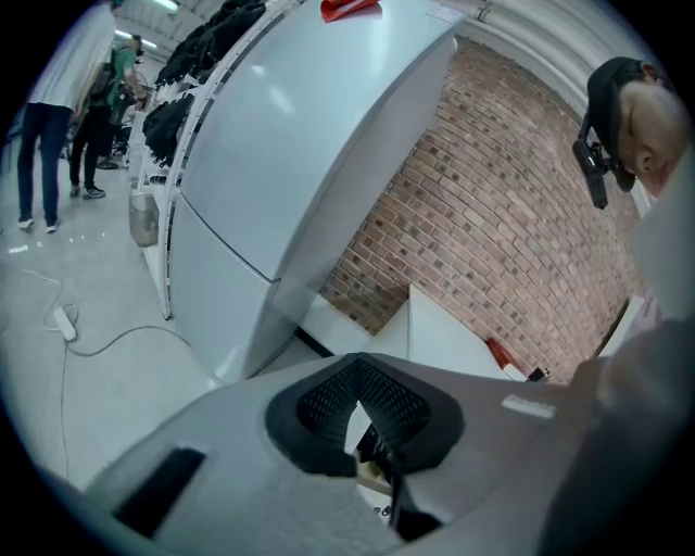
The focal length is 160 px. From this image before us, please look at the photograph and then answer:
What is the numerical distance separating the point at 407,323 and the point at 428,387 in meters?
0.467

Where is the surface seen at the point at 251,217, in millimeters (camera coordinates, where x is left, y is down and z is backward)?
(206, -119, -291)

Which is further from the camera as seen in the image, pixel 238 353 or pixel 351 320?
pixel 351 320

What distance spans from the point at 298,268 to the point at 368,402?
0.363 metres

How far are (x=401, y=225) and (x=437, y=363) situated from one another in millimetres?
654

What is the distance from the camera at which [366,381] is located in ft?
0.311

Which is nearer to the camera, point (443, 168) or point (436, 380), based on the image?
point (436, 380)

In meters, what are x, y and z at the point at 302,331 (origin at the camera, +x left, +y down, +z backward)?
(0.341, 0.372, -1.040)

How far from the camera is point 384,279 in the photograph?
0.871 metres

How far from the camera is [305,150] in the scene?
23.6 centimetres

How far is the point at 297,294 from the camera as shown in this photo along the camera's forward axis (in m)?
0.553

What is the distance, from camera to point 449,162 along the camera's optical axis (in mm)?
648

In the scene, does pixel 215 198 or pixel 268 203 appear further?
pixel 215 198

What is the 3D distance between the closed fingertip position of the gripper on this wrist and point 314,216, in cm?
27.3

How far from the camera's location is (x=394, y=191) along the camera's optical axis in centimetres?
76.0

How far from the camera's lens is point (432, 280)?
799 mm

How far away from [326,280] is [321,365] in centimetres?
89.9

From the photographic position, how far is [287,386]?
6.7 cm

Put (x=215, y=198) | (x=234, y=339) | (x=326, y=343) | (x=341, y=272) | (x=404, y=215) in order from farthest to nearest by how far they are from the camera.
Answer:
1. (x=326, y=343)
2. (x=341, y=272)
3. (x=404, y=215)
4. (x=234, y=339)
5. (x=215, y=198)

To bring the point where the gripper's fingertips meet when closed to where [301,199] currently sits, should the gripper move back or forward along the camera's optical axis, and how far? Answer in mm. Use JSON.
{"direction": "forward", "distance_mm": 151}

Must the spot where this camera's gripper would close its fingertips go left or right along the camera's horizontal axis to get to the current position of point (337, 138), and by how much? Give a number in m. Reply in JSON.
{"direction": "left", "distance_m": 0.034}

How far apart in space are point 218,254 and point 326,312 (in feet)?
2.378

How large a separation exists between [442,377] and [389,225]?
2.661ft

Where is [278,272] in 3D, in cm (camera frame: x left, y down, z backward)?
(15.2, -0.9, -31.6)

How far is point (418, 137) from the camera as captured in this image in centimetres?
57.9

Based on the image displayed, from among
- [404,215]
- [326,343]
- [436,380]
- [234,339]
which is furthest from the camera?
[326,343]

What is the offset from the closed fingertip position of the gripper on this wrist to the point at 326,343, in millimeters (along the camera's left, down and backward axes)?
(185, 389, -911)
